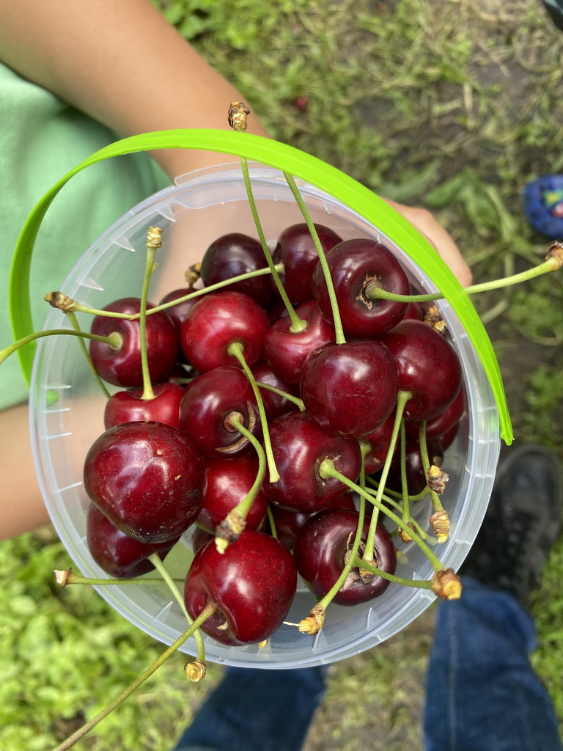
> Estimate the physical length of the cherry stem seen at (177,300) from the picture.
A. 0.11m
B. 0.05m
B
> What's the depth of the green stem seen at (267,254) in this frame?
A. 0.07m
B. 0.10m
C. 0.14m
D. 0.19m
D
> Does a 0.05m opening suffice to grasp the cherry seen at (146,479) across its width?
A. No
B. Yes
B
